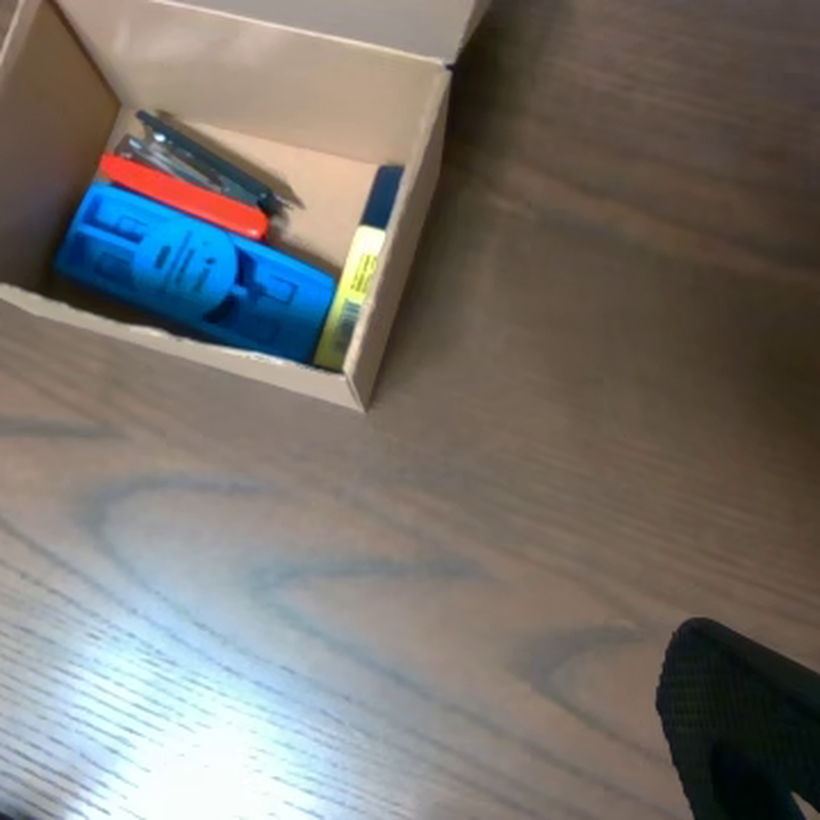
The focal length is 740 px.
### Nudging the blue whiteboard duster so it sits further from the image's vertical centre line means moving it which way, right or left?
left

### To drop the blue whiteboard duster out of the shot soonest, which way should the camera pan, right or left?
right

